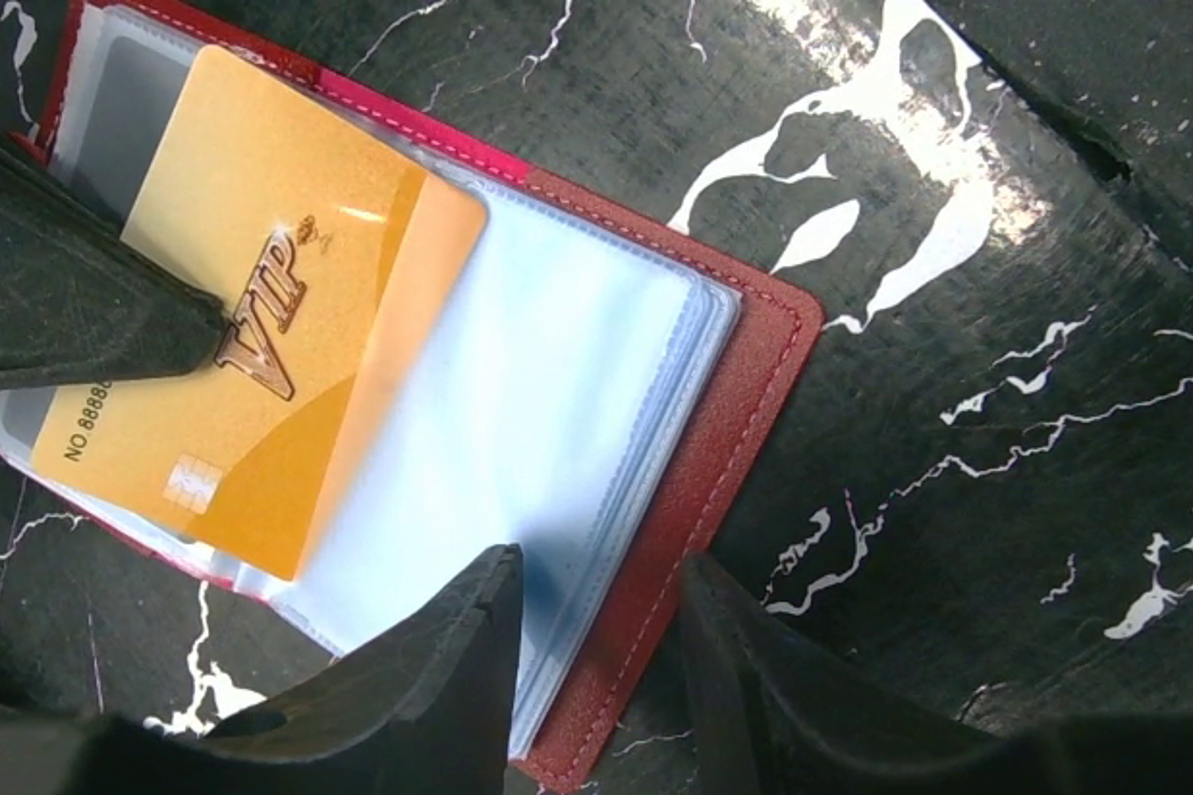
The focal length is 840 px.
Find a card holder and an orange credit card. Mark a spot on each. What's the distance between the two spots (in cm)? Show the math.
Card holder: pixel (616, 506), depth ≈ 15.1 cm
Orange credit card: pixel (292, 217), depth ≈ 14.7 cm
Offset in the image plane ≈ 7.7 cm
Depth offset = 15.1 − 14.7 = 0.4 cm
Straight-line distance = √(offset in the image plane² + depth offset²) = √(7.7² + 0.4²) = 7.7 cm
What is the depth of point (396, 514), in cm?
16.2
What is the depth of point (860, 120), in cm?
13.3
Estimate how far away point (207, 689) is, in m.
0.187
